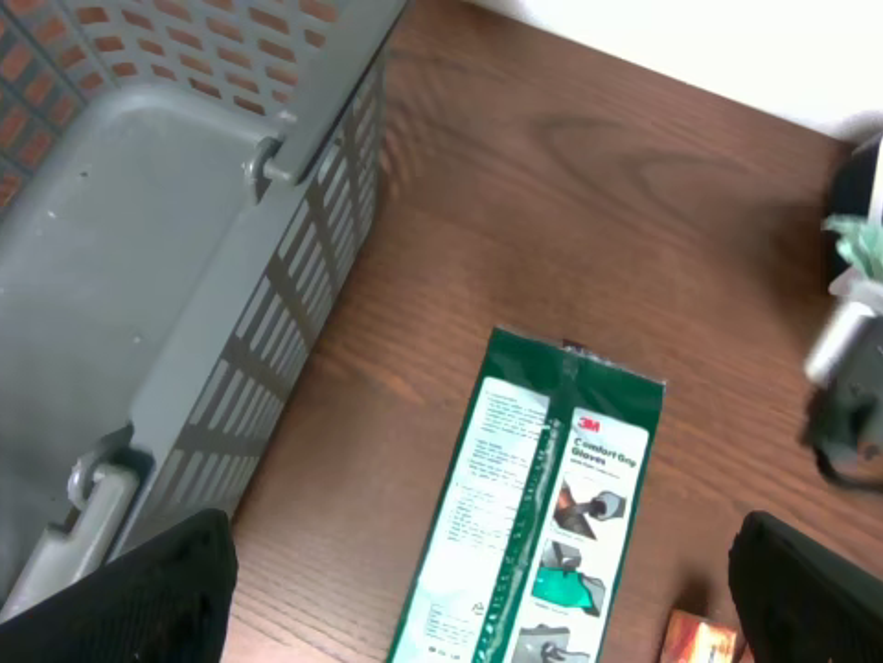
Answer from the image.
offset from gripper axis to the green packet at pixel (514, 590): 0.9 inches right, then 10.3 inches down
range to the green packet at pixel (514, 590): 15.8 inches
